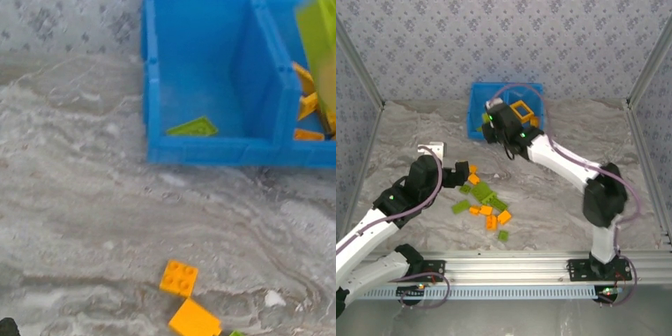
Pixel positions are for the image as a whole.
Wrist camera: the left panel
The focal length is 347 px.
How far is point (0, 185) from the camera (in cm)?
38.7
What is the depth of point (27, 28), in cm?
51.2
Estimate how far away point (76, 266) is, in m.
0.35
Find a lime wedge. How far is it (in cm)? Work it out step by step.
Pixel: (192, 128)
Opposite edges: (174, 126), (215, 126)
Size in pixels = 215 - 174 = 41 px
Actual size ≈ 5.5 cm
Distance = focal length * actual size / size in pixels = 347 * 5.5 / 41 = 46.5 cm
